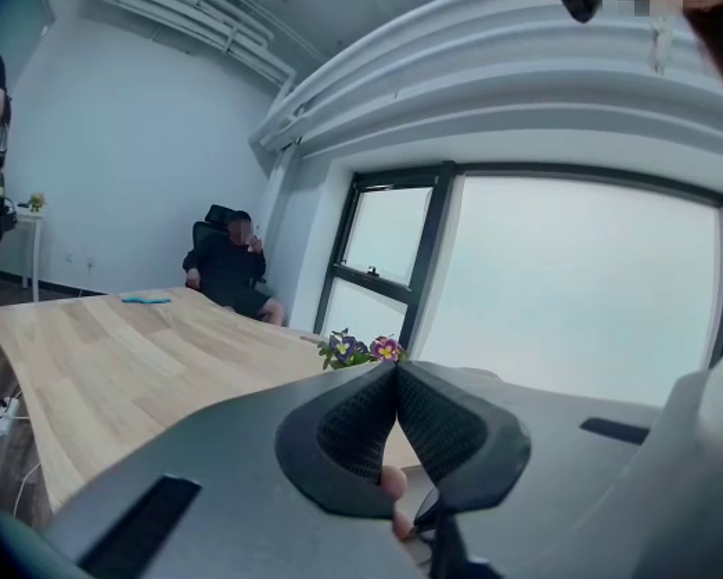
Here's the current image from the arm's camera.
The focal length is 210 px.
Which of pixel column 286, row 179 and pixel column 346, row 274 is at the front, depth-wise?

pixel column 346, row 274

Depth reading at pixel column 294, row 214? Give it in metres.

1.92 m

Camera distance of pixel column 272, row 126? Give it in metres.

1.54 m

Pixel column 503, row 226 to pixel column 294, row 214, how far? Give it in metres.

1.78 m

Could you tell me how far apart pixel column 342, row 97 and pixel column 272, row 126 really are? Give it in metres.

0.94 m

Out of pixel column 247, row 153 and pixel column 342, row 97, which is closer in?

pixel column 342, row 97

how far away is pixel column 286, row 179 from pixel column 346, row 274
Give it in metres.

1.32 m

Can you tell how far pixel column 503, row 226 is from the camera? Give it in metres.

0.98 m

